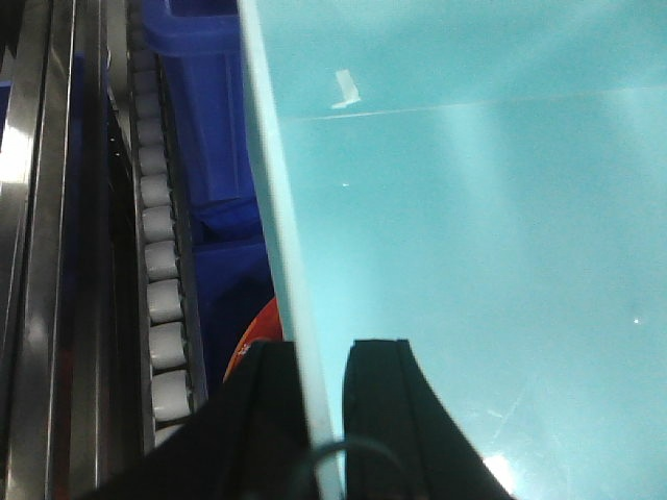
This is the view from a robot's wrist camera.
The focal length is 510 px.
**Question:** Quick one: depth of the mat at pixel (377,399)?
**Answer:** not in frame

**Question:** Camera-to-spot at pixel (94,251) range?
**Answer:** 41.6cm

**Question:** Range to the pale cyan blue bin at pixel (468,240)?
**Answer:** 22.3cm

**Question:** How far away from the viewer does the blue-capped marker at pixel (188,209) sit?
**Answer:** not visible

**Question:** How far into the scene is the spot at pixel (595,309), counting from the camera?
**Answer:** 22.1cm

